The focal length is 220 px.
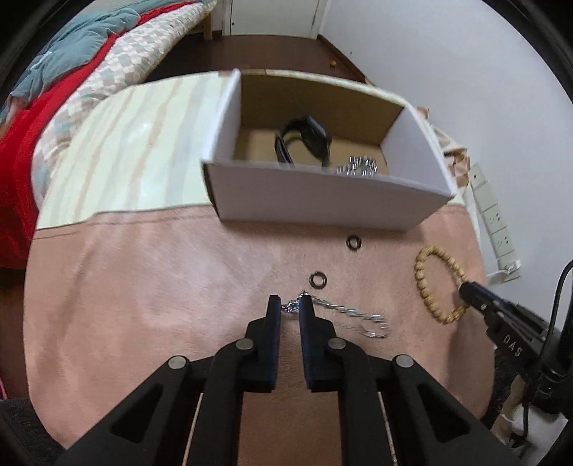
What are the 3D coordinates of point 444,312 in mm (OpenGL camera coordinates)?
(154, -69, -170)

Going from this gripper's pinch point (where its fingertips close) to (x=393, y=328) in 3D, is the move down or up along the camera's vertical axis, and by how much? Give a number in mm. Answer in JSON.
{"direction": "down", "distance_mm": 36}

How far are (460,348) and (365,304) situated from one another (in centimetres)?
13.5

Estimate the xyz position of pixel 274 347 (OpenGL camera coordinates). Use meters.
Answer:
(-0.005, -0.040, -0.077)

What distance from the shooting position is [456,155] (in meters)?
0.551

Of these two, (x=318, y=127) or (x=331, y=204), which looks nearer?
(x=331, y=204)

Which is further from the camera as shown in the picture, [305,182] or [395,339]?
[395,339]

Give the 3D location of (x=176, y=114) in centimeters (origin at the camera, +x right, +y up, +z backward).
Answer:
(-13.5, 15.5, -20.4)

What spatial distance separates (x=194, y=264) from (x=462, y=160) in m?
0.823

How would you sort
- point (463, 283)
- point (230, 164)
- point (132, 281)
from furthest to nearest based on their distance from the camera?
1. point (463, 283)
2. point (132, 281)
3. point (230, 164)

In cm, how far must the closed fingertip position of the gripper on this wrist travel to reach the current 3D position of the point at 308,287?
3.3

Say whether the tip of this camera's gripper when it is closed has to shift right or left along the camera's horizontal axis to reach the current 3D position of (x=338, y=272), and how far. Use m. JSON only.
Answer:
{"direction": "right", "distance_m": 0.039}

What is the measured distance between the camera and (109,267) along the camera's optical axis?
13.5 centimetres

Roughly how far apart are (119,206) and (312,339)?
194 mm

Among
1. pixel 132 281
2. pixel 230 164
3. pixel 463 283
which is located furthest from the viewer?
pixel 463 283

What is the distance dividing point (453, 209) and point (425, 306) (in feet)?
0.474

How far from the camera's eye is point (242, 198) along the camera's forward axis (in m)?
0.138

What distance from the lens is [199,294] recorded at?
0.474 ft

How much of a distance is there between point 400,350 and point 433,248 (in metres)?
0.108

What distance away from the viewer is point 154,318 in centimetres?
13.1

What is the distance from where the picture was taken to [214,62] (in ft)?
3.356

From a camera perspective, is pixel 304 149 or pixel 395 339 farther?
pixel 304 149

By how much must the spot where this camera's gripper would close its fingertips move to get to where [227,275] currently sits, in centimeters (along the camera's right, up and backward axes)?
(-4.4, 1.2, -2.2)

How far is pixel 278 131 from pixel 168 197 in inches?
5.13

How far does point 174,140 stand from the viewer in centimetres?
18.9

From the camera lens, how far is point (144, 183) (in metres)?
0.167

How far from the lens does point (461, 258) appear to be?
19.8 cm
